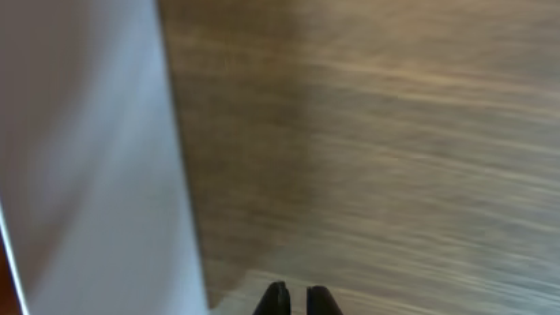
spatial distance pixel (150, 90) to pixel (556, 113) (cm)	15.4
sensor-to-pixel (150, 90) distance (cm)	17.7
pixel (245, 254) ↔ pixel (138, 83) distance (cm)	8.3
